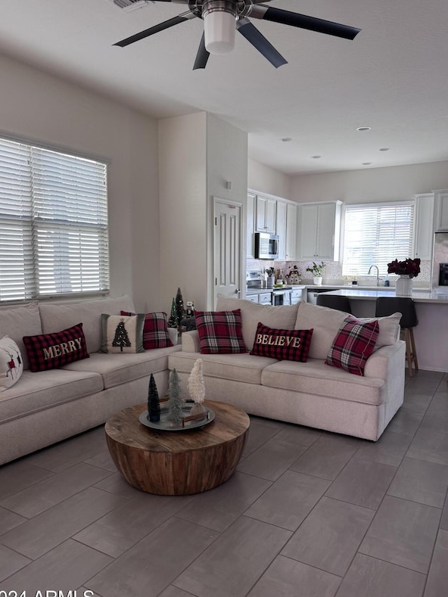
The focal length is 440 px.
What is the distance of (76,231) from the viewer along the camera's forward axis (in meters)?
4.61

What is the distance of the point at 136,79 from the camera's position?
4346mm

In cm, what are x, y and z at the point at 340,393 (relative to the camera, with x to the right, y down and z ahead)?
(89, 72, 333)

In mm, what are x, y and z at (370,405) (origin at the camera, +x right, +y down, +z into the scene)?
(1077, 785, 3216)

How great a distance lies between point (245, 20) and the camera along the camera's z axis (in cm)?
241

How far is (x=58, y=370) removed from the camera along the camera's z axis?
3.60m

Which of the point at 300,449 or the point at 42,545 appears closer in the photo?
the point at 42,545

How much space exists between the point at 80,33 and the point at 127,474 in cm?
324

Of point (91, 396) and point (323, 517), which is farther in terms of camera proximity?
point (91, 396)

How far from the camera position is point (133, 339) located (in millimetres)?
4210

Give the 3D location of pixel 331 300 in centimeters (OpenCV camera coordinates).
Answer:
(134, 2, 548)

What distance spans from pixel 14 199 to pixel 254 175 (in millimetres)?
4675

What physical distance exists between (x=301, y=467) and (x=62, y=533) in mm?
1470

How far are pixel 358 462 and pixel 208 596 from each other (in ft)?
5.02

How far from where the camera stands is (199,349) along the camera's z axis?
14.1 feet

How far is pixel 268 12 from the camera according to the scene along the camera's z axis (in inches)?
91.9

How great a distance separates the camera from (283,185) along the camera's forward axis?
29.0ft

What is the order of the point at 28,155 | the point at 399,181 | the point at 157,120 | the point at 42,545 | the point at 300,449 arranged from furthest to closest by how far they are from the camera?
the point at 399,181, the point at 157,120, the point at 28,155, the point at 300,449, the point at 42,545

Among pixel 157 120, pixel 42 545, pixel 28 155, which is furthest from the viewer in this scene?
pixel 157 120

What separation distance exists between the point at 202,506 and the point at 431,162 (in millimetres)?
7437

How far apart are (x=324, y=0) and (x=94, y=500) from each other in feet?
11.4

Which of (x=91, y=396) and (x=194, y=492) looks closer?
(x=194, y=492)

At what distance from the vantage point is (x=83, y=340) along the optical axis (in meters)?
3.93
